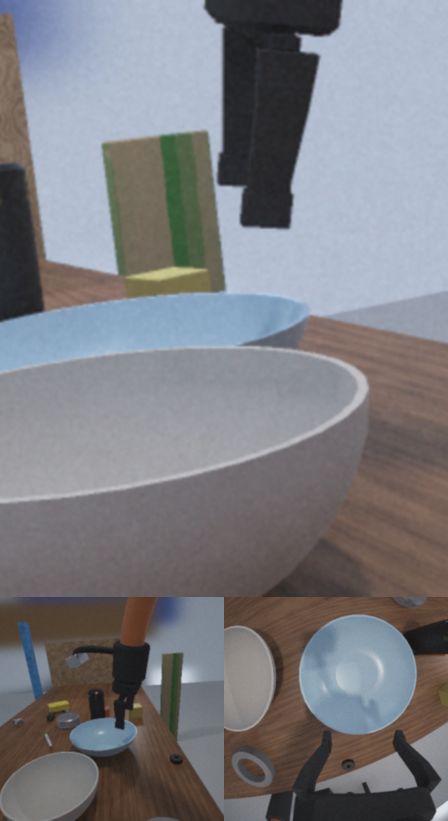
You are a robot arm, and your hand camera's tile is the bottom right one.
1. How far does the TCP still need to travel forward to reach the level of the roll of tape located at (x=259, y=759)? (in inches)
Around 1.1 in to go.
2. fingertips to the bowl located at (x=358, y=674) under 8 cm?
No.
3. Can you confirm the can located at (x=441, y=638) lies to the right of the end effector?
Yes.
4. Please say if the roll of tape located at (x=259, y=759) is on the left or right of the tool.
Should be left.
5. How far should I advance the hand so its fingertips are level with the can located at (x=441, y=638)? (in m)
0.037 m.
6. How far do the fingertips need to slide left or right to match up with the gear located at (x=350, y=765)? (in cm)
I'd say 1.5 cm left.
